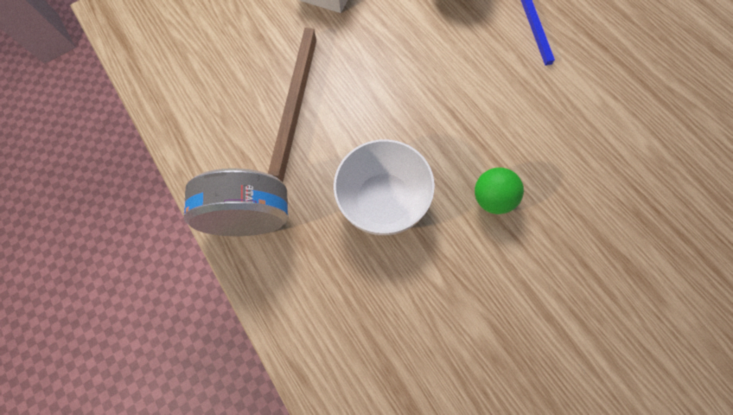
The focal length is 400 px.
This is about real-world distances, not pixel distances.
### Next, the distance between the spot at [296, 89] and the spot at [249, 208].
6.3 inches

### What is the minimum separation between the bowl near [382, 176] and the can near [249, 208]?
1.6 inches

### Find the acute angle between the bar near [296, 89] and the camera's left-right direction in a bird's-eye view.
81°

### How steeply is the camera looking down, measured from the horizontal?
71°

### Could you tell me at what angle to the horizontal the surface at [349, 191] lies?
54°

